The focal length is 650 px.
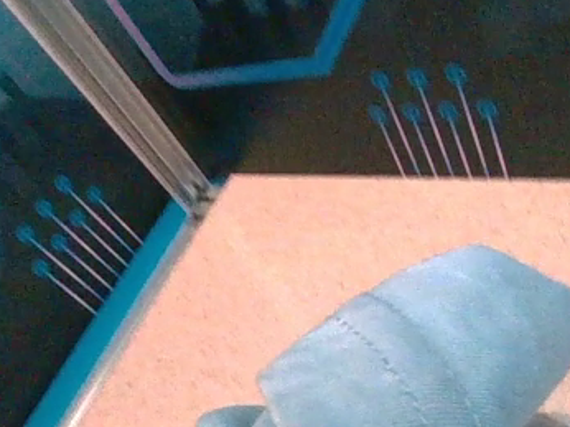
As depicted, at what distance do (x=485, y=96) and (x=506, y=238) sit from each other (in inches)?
4.89

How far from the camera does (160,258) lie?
84.2 cm

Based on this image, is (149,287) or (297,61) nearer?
(297,61)

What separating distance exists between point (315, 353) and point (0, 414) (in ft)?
2.390

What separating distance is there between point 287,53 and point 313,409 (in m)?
0.586

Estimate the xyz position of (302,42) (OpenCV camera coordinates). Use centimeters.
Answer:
(1.6, -15.5, 60.9)

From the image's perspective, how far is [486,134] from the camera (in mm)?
587

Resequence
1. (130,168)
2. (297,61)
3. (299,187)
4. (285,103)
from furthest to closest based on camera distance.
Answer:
(130,168)
(299,187)
(285,103)
(297,61)

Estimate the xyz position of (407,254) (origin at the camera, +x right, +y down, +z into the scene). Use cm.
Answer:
(11.6, 4.0, 60.8)

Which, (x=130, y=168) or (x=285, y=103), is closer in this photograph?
(x=285, y=103)

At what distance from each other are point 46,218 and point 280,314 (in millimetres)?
300

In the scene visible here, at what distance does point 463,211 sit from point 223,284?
26.6cm

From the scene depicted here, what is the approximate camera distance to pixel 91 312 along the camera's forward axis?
31.01 inches

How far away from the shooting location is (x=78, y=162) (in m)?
0.769

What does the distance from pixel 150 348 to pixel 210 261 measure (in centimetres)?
12.0

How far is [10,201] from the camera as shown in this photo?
0.705m

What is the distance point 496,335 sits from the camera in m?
0.086

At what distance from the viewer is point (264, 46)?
63.7cm

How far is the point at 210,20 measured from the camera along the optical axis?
25.29 inches

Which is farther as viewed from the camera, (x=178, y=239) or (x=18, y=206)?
(x=178, y=239)

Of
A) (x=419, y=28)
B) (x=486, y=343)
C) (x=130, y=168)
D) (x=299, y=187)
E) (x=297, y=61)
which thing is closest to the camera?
(x=486, y=343)

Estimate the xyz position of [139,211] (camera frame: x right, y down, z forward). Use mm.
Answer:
(-187, 0, 840)

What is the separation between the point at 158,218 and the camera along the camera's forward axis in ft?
2.843
